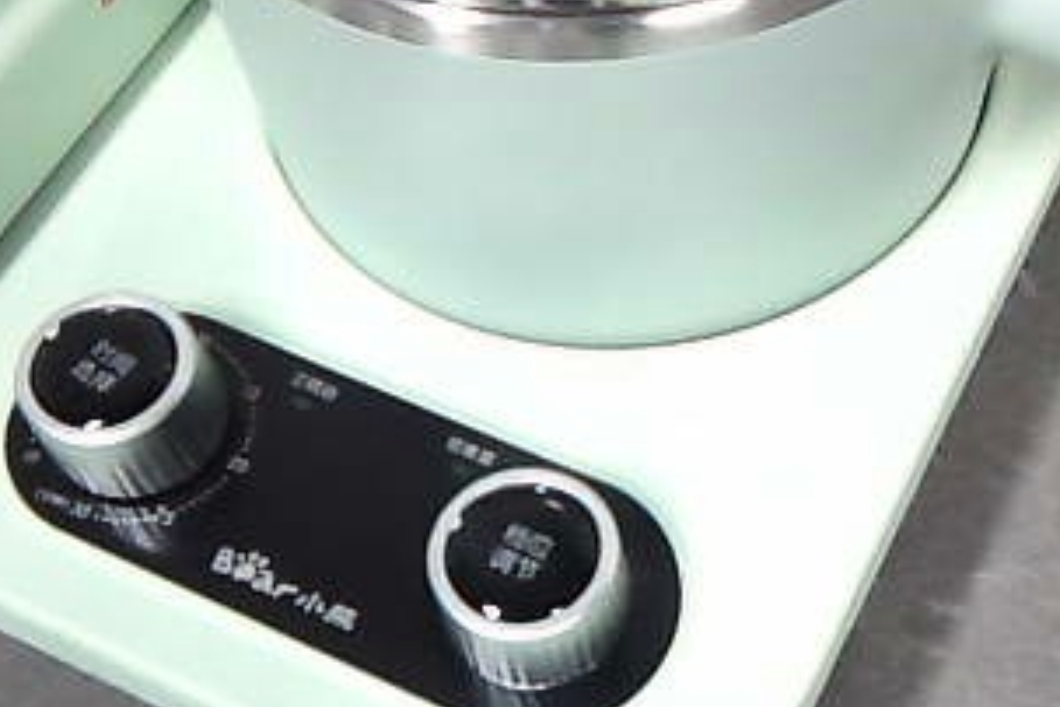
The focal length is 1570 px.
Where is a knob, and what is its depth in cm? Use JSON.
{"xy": [120, 390], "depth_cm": 28.2}
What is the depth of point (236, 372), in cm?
30.3
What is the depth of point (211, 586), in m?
0.28
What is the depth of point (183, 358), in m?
0.28
